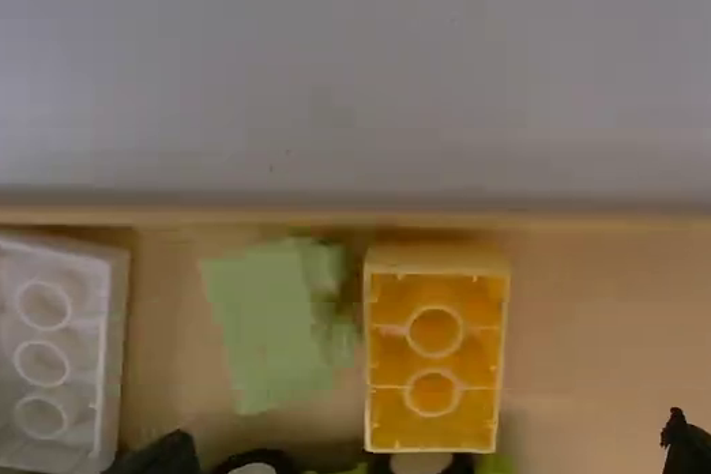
- How far off is the yellow block at column 433, row 348 from whoever took this picture? Roughly is fine.
- 125 mm.
- Check whether the width of the yellow block at column 433, row 348 is under 61 mm. True or false?
- True.
- In this picture, how far from the camera is the pale green block at column 271, row 320? Roughly is fine.
- 129 mm.
- Length of the yellow block at column 433, row 348? Roughly is fine.
- 50 mm.
